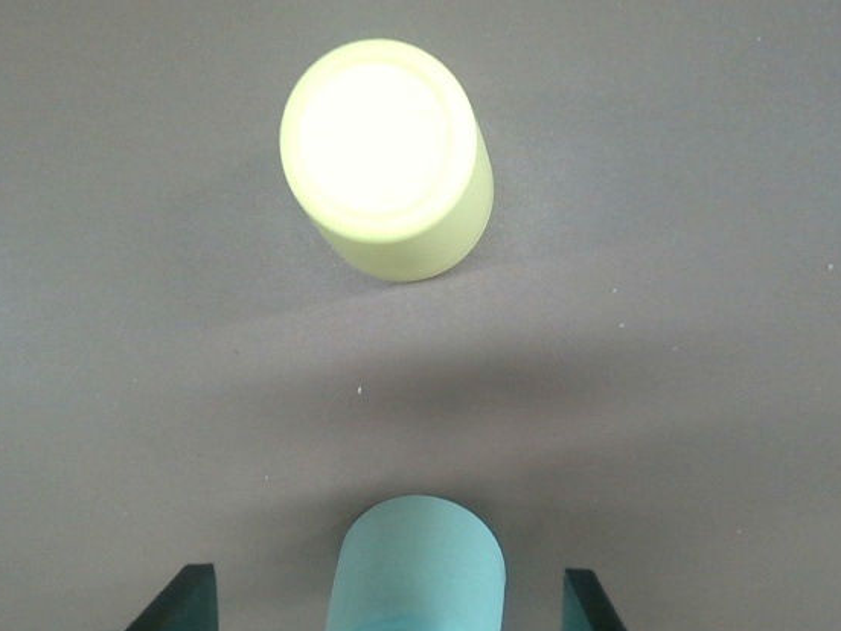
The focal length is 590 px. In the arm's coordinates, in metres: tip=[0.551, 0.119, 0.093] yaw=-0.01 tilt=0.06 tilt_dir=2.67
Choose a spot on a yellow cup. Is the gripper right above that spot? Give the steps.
Yellow cup: pixel (386, 151)
Going straight down, the gripper lands at: (419, 483)
Gap right in the picture ≈ -0.002 m
Gap up in the picture ≈ 0.120 m
Picture right, in the arm's axes = (cos(yaw), sin(yaw)) = (cos(-0.01), sin(-0.01)) = (1.000, -0.010)
Picture up, in the arm's axes = (-sin(yaw), cos(yaw)) = (0.010, 1.000)
Move = gap right × picture right + gap up × picture up = -0.002 × (1.000, -0.010) + 0.120 × (0.010, 1.000) = (-0.001, 0.120) m
Target = tip + move = (0.551, 0.119) + (-0.001, 0.120) = (0.550, 0.239) m
Distance to move = √((-0.001)² + 0.120²) = 0.120 m
Lined up (within 0.02 m)? 0.120 ≥ 0.02, so no
